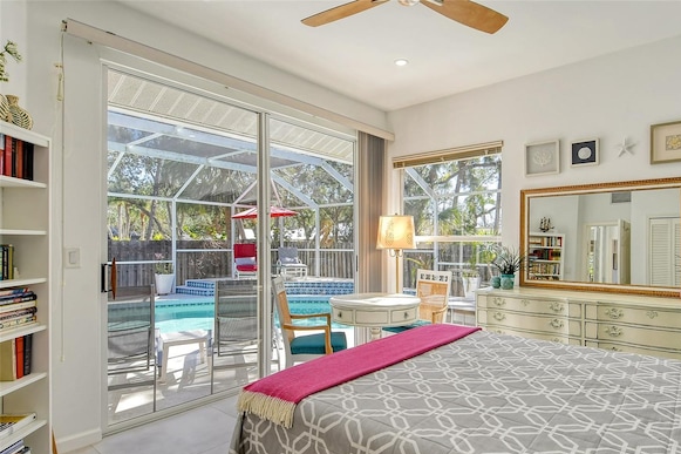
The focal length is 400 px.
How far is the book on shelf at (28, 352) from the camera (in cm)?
206.2
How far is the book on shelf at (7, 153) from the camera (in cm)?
192.2
